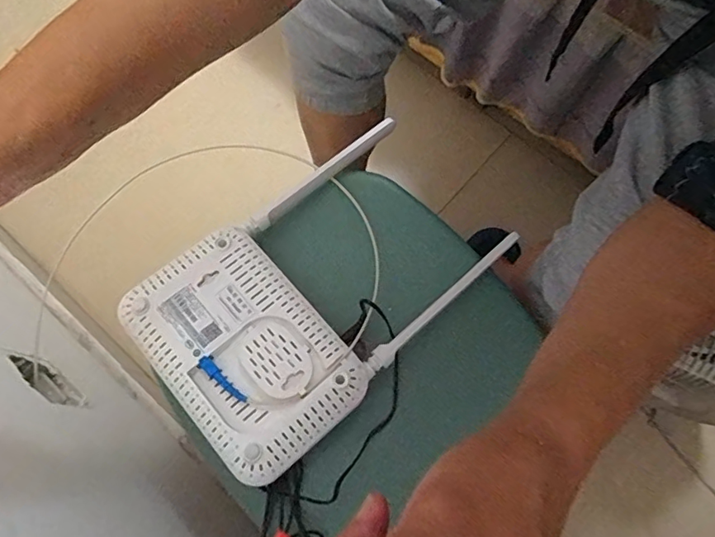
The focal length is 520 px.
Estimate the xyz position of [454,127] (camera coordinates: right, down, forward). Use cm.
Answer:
(19.0, -27.6, 101.6)

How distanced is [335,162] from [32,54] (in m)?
0.276

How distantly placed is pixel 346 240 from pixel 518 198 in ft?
1.873

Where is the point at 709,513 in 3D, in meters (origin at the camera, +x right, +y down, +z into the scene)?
(0.590, 0.410, 0.869)

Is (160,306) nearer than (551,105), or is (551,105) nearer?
(160,306)

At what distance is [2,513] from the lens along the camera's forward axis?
0.326 m

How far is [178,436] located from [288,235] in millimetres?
439

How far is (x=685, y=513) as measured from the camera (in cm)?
86.5

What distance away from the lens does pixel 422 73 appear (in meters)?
1.027

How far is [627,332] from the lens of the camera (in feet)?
0.804

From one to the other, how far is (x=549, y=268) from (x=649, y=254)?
151 mm

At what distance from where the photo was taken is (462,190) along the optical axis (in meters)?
0.976

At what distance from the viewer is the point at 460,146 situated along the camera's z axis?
3.301ft

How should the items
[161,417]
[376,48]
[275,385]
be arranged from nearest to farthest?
[275,385] → [376,48] → [161,417]

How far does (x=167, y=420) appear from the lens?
0.755 meters

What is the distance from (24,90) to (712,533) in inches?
43.52

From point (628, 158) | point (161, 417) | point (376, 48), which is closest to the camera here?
point (628, 158)

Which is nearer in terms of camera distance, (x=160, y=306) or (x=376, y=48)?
(x=160, y=306)

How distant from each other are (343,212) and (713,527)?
0.881 m

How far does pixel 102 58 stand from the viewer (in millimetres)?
227

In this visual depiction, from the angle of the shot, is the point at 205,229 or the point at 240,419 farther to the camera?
the point at 205,229

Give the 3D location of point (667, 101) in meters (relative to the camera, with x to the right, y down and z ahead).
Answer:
(0.253, -0.137, 0.424)

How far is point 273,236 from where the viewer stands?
46.8cm
